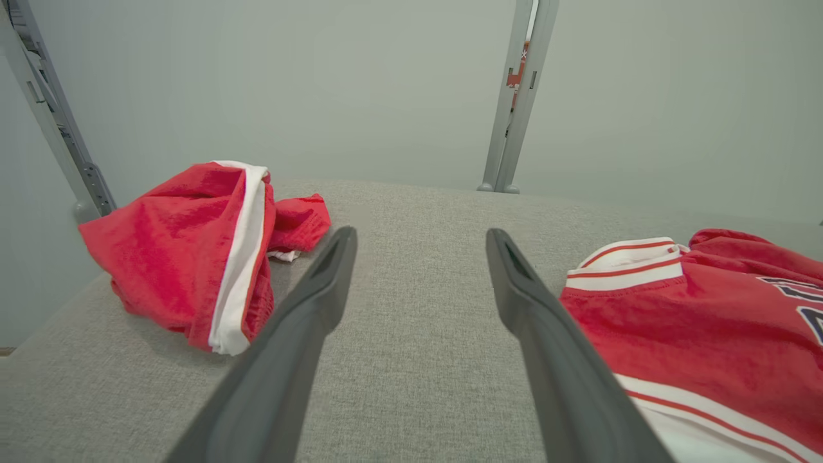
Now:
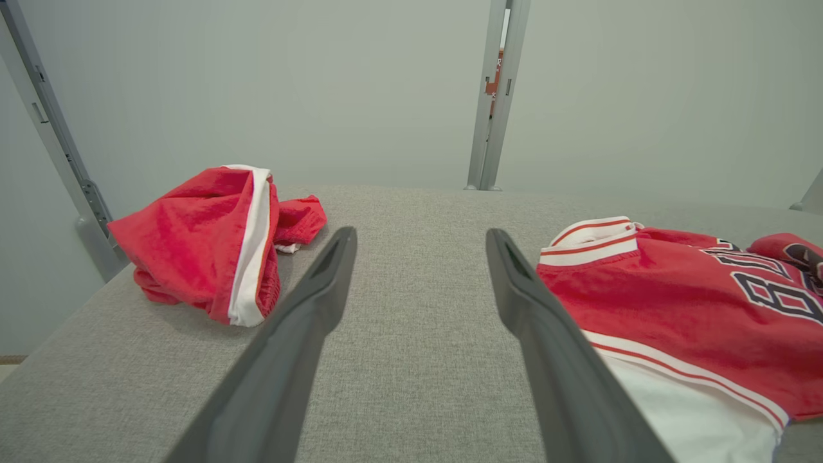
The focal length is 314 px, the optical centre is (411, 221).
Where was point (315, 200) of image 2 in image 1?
[319, 200]
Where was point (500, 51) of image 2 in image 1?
[526, 43]
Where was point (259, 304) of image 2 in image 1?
[246, 330]
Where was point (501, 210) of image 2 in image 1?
[525, 218]
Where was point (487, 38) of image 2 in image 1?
[511, 30]
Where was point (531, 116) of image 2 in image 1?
[556, 112]
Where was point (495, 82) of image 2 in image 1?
[518, 74]
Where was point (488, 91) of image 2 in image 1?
[511, 83]
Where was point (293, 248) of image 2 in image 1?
[292, 256]
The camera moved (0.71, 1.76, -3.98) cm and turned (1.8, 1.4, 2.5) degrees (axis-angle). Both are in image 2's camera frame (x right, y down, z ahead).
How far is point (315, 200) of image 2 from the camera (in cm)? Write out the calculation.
Match in image 1: (319, 200)
Lens distortion: small
Corrected for the turn = (319, 200) rotated by (-1.8, -1.4, -2.5) degrees = (310, 214)
Disparity in y = 214 − 200 = 14 px
Pixels from centre = 214 − 221 = -7 px
Depth = (focal length × move down − pixels from centre × move ahead) / disparity = (314 × 1.76 − (-7) × (-3.98)) / 14 = (552.64 − 27.86) / 14 = 524.78 / 14 = 37.5 cm
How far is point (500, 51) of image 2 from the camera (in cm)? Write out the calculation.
Match in image 1: (526, 43)
Lens distortion: small
Corrected for the turn = (526, 43) rotated by (-1.8, -1.4, -2.5) degrees = (508, 53)
Disparity in x = 508 − 500 = 8 px, too small to triangulate
Depth ≈ 67.2 cm
